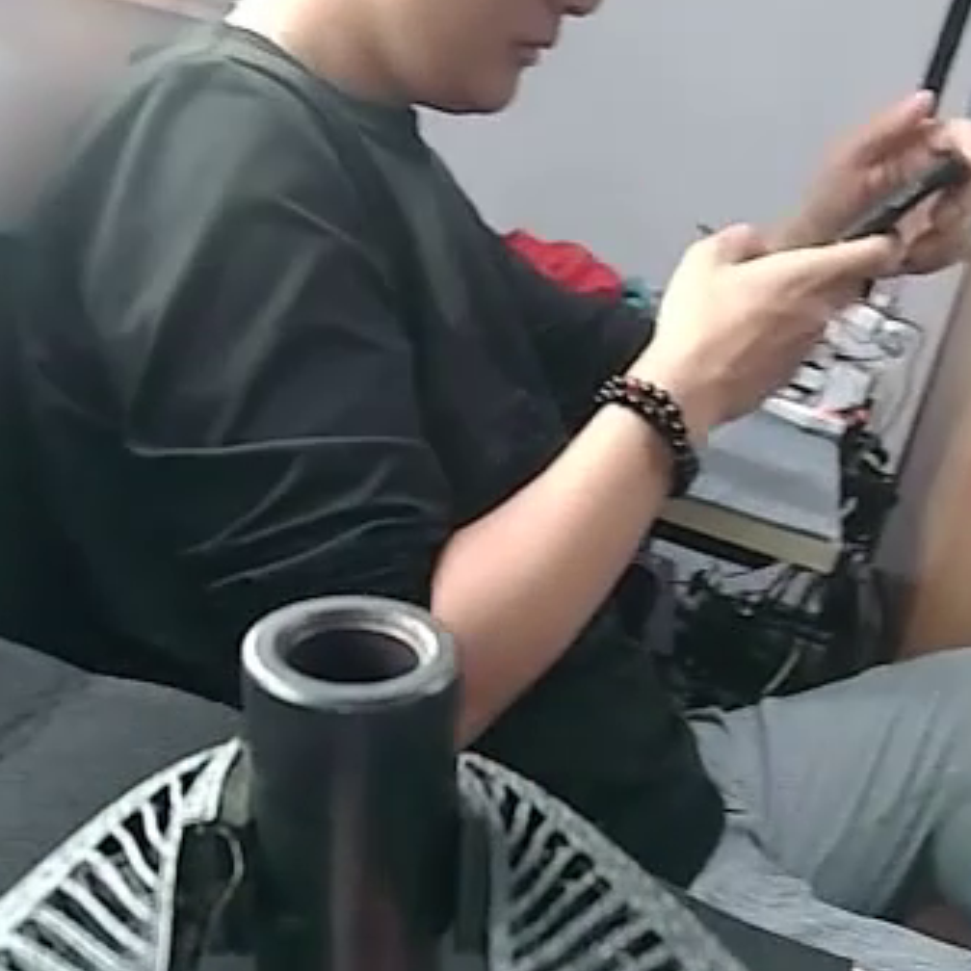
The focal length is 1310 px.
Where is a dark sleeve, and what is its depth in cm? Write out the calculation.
Location: (354, 859)
Endpoints: (247, 814), (458, 814)
Size in pixels = 458 - 247 = 211 px
Physical size: about 2.0 cm
Depth = focal length * physical size / size in pixels = 1310 * 2.0 / 211 = 12.4 cm
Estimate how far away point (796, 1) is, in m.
1.947
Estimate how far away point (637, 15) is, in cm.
202.5
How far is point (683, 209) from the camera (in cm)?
207.7
